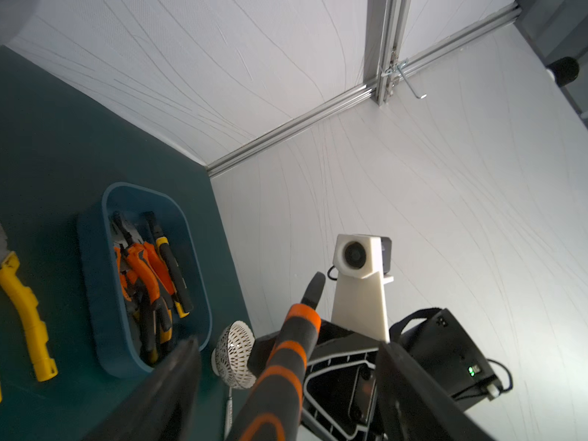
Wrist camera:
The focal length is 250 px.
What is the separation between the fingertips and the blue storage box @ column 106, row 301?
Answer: 29 cm, roughly.
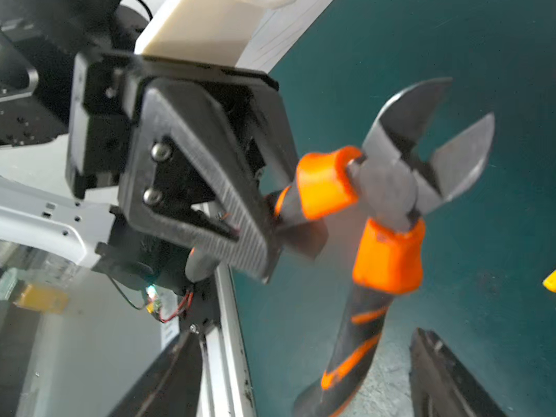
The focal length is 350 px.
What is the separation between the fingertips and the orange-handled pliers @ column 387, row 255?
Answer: 4 cm, roughly.
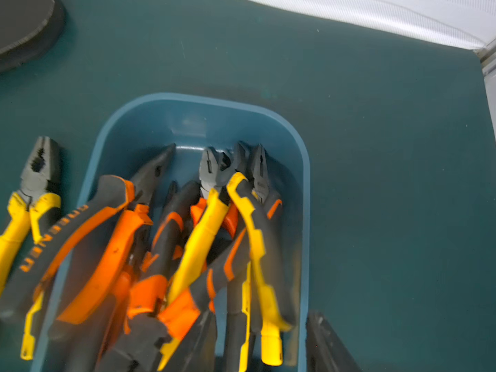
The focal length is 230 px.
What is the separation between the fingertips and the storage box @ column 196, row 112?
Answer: 18 cm, roughly.
